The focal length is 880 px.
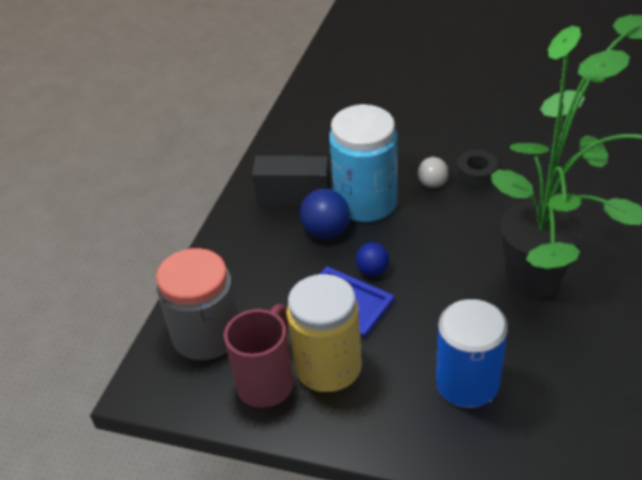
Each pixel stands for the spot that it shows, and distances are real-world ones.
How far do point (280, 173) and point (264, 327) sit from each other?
280mm

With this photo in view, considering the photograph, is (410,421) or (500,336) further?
(410,421)

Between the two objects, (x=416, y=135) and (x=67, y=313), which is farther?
(x=67, y=313)

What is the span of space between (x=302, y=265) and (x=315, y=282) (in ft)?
0.645

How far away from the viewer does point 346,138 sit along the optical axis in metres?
1.123

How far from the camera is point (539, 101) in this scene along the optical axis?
1.389 m

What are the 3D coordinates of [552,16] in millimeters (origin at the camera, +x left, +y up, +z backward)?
(-413, 399, -1565)

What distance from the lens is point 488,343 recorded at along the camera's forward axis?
0.906 meters

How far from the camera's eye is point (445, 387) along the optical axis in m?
0.971

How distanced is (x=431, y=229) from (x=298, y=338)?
31.9cm

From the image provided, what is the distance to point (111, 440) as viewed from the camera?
1966 millimetres

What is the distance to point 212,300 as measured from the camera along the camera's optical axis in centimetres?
99.5

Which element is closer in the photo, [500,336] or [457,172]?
[500,336]

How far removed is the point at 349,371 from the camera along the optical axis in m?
0.993

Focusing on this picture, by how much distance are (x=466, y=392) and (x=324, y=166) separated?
404 mm

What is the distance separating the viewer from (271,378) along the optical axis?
97.0cm

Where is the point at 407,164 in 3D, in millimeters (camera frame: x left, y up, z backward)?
(-127, 111, -1295)
